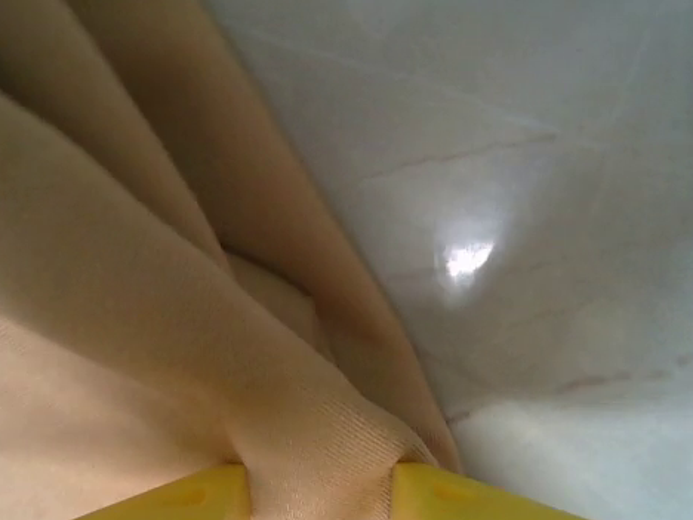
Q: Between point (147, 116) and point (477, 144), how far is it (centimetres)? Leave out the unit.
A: 4.5
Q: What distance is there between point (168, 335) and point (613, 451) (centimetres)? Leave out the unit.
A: 7.2
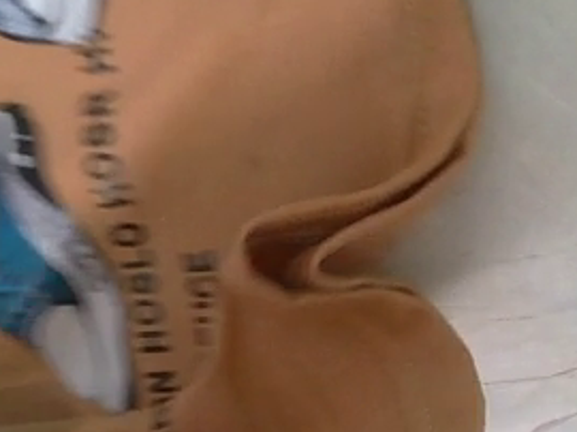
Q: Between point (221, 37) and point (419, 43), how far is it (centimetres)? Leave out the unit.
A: 4.1
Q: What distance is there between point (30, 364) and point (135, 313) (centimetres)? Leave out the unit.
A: 3.4
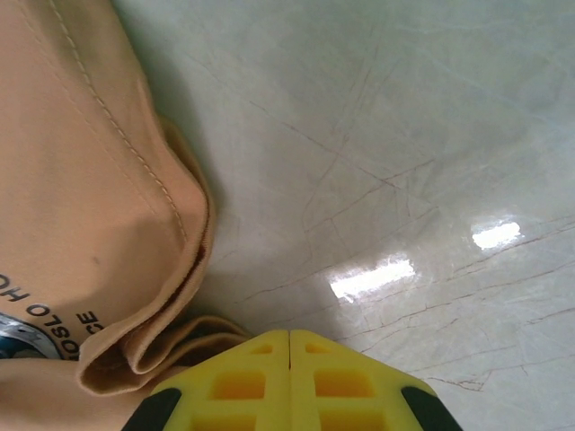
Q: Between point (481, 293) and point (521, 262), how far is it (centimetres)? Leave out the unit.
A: 1.4
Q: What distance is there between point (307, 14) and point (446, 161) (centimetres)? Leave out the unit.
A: 4.8
